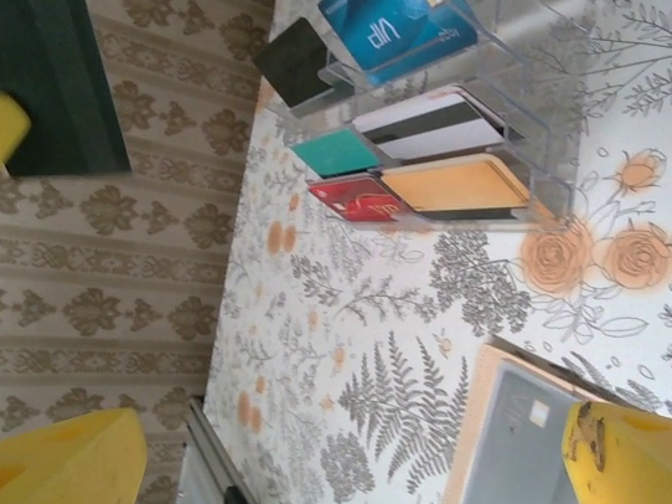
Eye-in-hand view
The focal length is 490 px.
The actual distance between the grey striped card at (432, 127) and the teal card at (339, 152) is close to 3.8 inches.
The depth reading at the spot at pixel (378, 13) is 9.3 inches.
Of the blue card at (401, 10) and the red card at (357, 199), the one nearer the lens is the blue card.
